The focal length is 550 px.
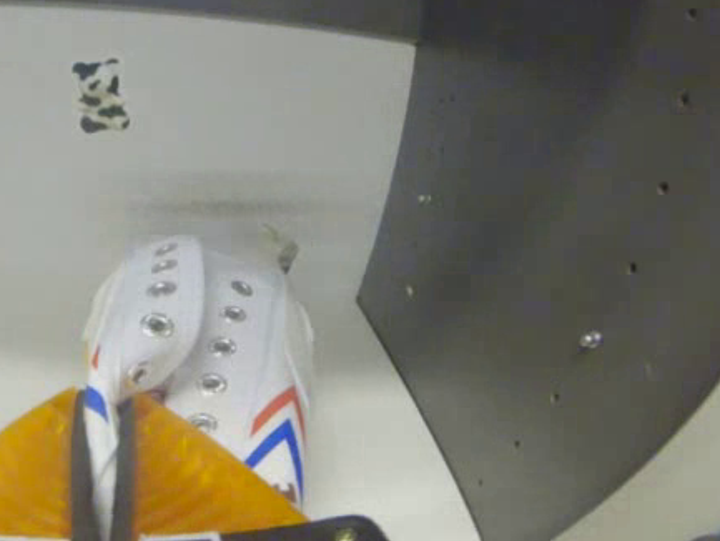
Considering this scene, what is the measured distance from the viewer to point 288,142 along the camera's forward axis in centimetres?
35.4

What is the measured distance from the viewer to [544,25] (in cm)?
21.8

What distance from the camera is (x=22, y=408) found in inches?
8.96

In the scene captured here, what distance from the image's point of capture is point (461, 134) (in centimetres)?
30.0

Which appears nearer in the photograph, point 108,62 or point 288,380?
point 288,380

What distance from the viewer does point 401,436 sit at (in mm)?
293

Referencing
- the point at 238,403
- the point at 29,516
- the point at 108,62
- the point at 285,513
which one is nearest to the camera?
the point at 29,516

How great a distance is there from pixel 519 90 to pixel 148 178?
0.798 feet

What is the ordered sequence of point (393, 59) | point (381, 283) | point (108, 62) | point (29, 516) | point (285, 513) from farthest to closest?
point (381, 283) > point (393, 59) > point (108, 62) > point (285, 513) > point (29, 516)

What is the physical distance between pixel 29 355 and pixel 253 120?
224 mm

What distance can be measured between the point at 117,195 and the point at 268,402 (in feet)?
0.792

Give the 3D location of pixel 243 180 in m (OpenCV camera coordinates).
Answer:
(-0.080, -0.070, 0.357)

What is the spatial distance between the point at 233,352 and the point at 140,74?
229mm

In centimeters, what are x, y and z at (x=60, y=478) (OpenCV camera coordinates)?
(-5.5, 5.3, 9.3)

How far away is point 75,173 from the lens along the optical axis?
0.311 m

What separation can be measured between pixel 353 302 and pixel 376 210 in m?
0.085

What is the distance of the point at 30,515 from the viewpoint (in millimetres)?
78

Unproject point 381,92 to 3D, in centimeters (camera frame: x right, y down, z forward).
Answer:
(2.1, -13.6, 35.9)

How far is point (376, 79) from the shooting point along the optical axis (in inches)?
13.89

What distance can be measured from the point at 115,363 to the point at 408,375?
0.225 metres

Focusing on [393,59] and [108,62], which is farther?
[393,59]

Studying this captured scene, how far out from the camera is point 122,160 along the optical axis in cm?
31.8

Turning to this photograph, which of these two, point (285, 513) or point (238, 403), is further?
point (238, 403)
